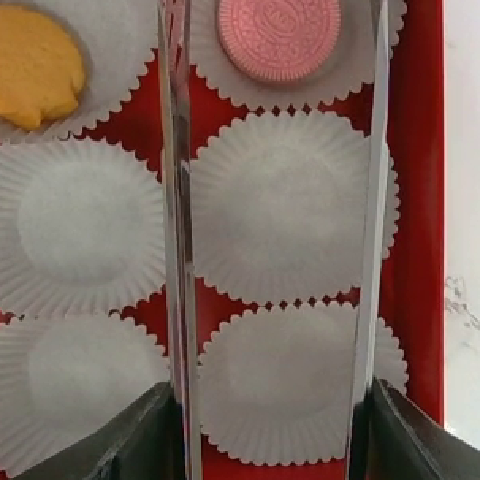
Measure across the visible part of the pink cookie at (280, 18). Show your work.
Actual span ≈ 4.3 cm
Edges: (219, 18), (339, 18)
Apparent span = 339 - 219 = 120 px
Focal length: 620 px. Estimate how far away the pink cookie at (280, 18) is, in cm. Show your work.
Distance from the camera = focal length * actual span / apparent span = 620 * 4.3 / 120 = 22.2 cm
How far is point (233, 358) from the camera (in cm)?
23.4
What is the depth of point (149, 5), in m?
0.203
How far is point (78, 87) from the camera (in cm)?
20.8
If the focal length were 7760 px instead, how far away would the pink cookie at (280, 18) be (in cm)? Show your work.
Distance from the camera = focal length * actual span / apparent span = 7760 * 4.3 / 120 = 278.1 cm
